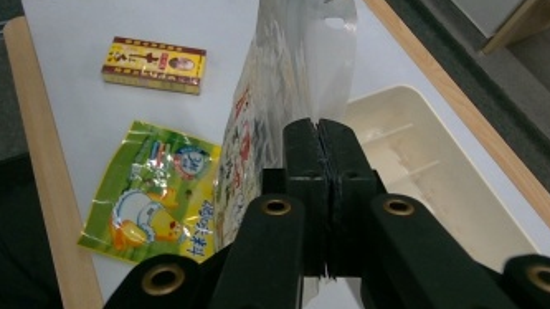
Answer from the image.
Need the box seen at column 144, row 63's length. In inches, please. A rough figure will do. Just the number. 5
